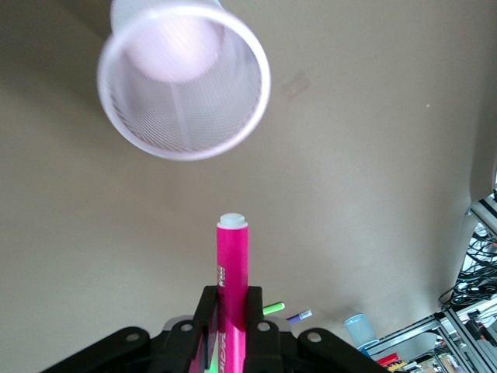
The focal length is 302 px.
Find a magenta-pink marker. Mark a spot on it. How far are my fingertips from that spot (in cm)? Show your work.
Where the fingertips would meet: at (231, 303), depth ≈ 16.4 cm
Magenta-pink marker: at (231, 264), depth ≈ 13.9 cm
Ahead = object depth - fingertip depth = 13.9 - 16.4 = -2.5 cm
Right of the fingertips ≈ 0.1 cm
Down from the fingertips ≈ -2.8 cm
Distance = sqrt(ahead^2 + right^2 + down^2) = sqrt((-2.5)^2 + 0.1^2 + (-2.8)^2) = 3.8 cm
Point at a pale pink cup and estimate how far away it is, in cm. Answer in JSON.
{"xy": [184, 85], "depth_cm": 24.5}
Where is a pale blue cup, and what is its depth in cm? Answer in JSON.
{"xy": [359, 329], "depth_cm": 114.0}
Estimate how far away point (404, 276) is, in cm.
90.0
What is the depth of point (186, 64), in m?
0.239
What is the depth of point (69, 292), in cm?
43.3
